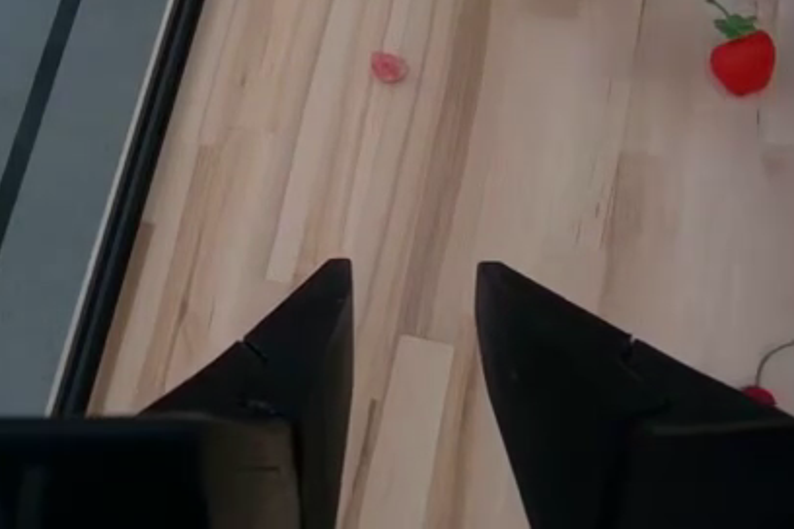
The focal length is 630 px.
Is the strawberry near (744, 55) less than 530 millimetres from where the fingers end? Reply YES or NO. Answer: YES
